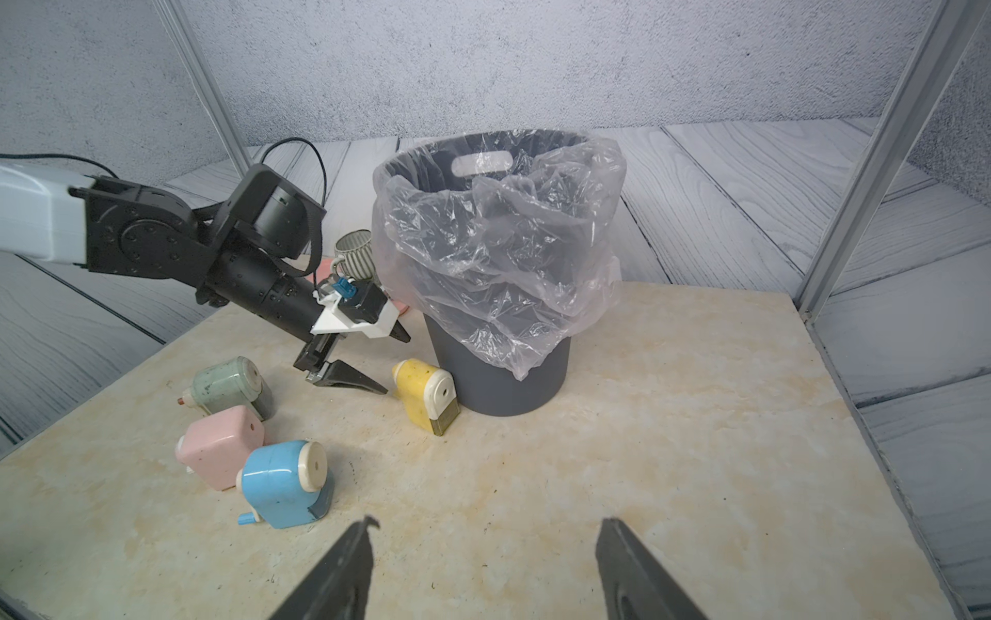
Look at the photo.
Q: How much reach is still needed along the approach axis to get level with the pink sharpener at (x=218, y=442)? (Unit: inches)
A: 8.9 inches
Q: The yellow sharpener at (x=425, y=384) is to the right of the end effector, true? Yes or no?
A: No
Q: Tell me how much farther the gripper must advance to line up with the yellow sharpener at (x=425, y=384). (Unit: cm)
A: 27.3 centimeters
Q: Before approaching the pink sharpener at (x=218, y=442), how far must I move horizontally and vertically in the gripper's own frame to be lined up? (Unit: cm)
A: 30.1 centimeters to the left, 18.5 centimeters down
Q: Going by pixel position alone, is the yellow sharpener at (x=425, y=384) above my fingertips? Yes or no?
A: Yes
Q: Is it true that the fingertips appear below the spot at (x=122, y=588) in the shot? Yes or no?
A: No
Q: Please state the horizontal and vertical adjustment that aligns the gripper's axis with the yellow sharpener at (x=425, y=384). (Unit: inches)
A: 3.1 inches to the left, 5.7 inches down
